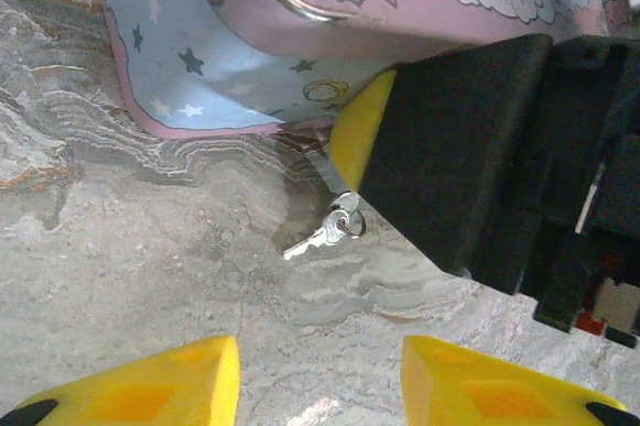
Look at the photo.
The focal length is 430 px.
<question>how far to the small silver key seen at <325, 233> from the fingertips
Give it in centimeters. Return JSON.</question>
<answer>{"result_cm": 7}</answer>
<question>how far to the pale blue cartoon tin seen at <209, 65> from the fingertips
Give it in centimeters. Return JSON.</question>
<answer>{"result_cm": 7}</answer>
